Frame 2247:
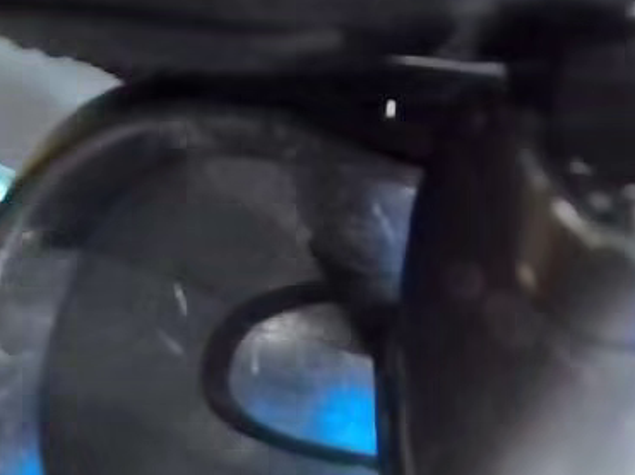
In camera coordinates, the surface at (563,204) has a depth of 0.046 metres.
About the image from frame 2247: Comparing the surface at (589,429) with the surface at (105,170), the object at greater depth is the surface at (105,170).
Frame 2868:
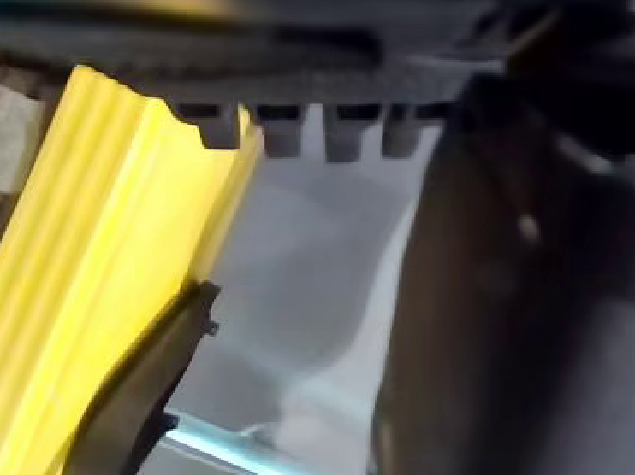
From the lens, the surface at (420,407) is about 0.066 metres away.
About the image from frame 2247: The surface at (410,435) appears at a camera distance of 0.069 metres.
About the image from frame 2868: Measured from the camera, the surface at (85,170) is 0.272 metres away.
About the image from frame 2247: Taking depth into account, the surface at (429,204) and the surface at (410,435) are 0.031 metres apart.
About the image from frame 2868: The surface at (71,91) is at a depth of 0.265 metres.
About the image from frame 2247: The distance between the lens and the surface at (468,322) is 0.059 metres.
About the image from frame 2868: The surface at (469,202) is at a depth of 0.056 metres.
